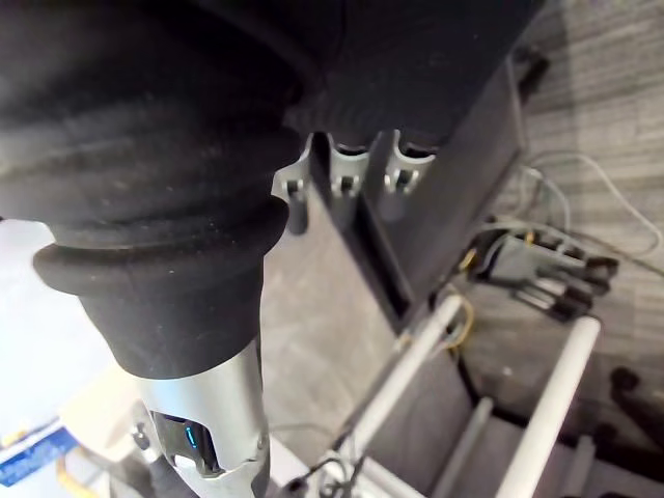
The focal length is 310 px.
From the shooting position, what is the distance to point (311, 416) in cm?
25.3

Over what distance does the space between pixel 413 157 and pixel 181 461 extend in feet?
0.41

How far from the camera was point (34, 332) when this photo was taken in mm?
497

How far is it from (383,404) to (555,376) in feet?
1.51

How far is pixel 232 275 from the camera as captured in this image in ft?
0.21

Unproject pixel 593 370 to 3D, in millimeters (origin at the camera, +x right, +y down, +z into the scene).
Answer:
(842, 339, 955)

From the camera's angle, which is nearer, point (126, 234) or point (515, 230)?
point (126, 234)

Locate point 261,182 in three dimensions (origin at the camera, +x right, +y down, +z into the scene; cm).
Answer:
(-1.2, -1.6, 6.3)

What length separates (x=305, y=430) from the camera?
0.821ft

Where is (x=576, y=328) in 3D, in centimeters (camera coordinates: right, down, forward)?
(70.0, 18.5, 85.3)

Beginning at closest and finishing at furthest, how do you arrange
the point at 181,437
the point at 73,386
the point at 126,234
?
the point at 126,234
the point at 181,437
the point at 73,386

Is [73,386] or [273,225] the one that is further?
[73,386]

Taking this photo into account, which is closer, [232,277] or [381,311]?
[232,277]

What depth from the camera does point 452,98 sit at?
0.266ft

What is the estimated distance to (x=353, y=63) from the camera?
0.07m

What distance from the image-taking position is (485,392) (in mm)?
1342

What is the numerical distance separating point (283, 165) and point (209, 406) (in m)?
0.06

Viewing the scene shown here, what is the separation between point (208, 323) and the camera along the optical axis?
0.07 m

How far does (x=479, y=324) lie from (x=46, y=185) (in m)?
1.23

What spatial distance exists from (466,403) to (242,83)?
1.69m

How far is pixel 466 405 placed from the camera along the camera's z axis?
1.44 meters

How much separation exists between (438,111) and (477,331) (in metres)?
1.20

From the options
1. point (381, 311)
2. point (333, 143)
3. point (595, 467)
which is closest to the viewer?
point (333, 143)
